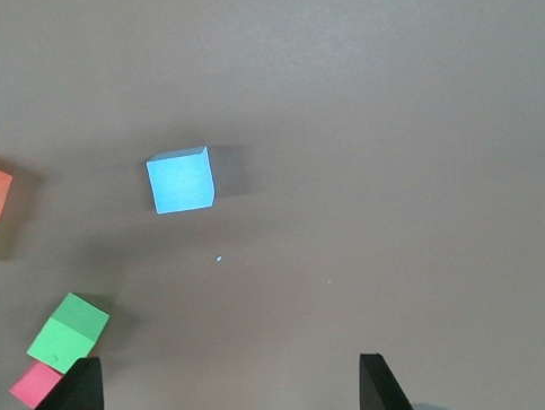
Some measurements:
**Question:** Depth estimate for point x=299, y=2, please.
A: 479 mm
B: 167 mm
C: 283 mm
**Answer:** A: 479 mm

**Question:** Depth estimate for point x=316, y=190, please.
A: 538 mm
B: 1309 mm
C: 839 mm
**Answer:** A: 538 mm

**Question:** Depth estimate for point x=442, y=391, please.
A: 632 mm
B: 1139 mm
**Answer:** A: 632 mm

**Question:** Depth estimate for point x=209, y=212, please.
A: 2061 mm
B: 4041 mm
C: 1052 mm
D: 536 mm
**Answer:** D: 536 mm

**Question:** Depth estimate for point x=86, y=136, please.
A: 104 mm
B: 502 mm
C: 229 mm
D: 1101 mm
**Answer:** B: 502 mm

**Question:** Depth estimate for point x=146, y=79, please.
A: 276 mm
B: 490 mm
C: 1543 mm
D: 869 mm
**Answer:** B: 490 mm

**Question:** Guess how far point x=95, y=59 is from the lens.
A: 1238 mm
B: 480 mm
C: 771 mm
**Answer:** B: 480 mm

